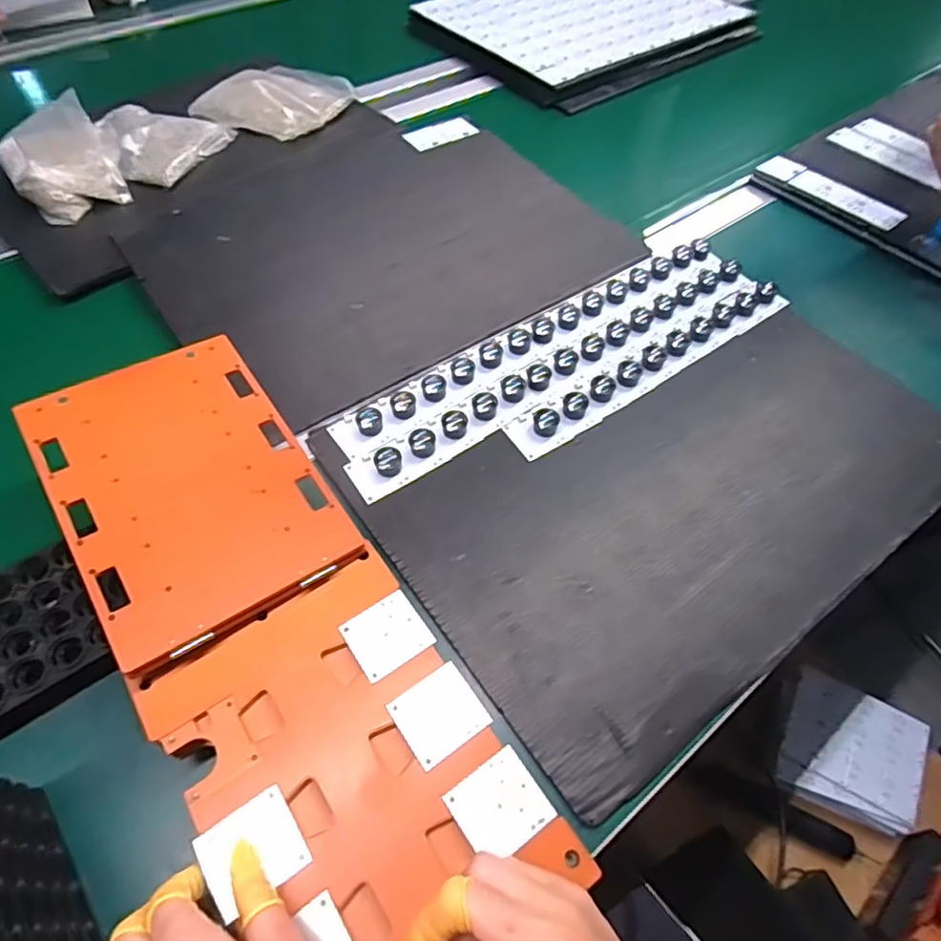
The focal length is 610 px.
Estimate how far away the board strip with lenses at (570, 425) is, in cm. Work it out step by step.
Edge pixels: (514, 443), (772, 283)
Physical size ≈ 28.5 cm
Apparent size = sqrt((772 - 514)^2 + (443 - 283)^2) = 304 px
Depth = focal length * physical size / apparent size = 610 * 28.5 / 304 = 57.2 cm
